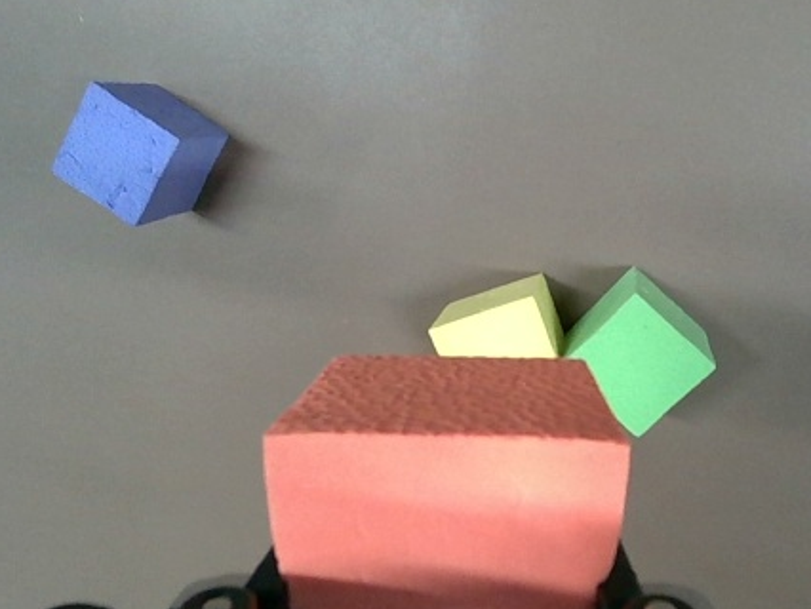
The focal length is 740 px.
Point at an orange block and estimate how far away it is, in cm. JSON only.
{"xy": [446, 491], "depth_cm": 11.9}
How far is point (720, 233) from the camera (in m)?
0.437
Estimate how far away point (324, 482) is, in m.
0.119
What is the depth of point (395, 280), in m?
0.473
